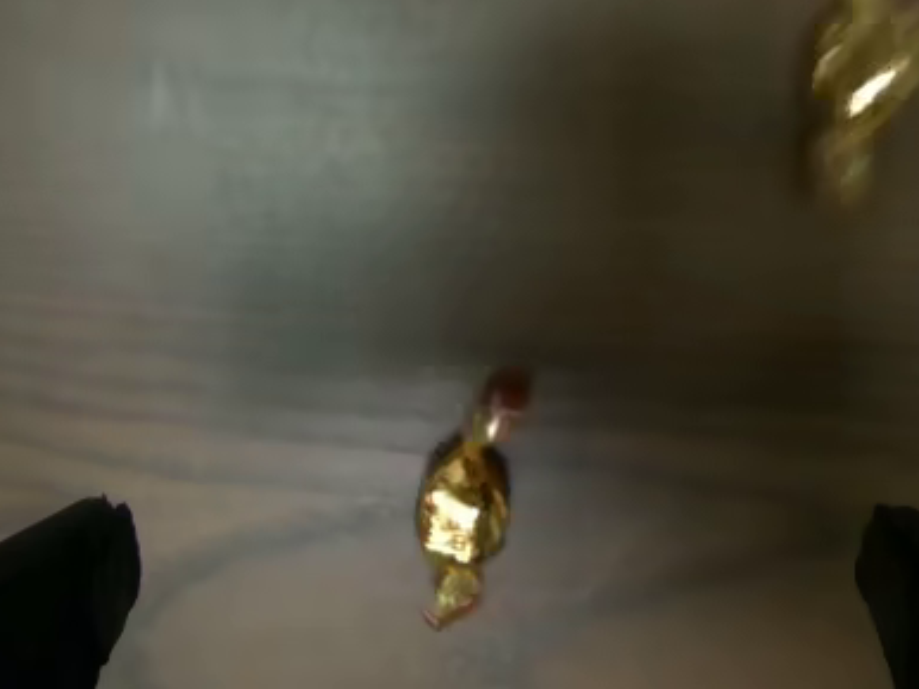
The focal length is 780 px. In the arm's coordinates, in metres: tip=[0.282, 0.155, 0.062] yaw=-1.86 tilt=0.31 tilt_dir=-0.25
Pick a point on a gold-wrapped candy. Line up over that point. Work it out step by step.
Gold-wrapped candy: pixel (459, 504)
Going straight down, the gripper lands at: (516, 344)
Error right in the picture ≈ -0.012 m
Error up in the picture ≈ -0.034 m
Picture right, in the arm's axes = (cos(yaw), sin(yaw)) = (cos(-1.86), sin(-1.86)) = (-0.285, -0.958)
Picture up, in the arm's axes = (-sin(yaw), cos(yaw)) = (0.958, -0.285)
Move = error right × picture right + error up × picture up = -0.012 × (-0.285, -0.958) + (-0.034) × (0.958, -0.285) = (-0.029, 0.021) m
Goal = tip + move = (0.282, 0.155) + (-0.029, 0.021) = (0.253, 0.176) m
Distance to move = √((-0.029)² + 0.021²) = 0.036 m
Lined up before moving (within 0.02 m)? 0.036 ≥ 0.02, so no
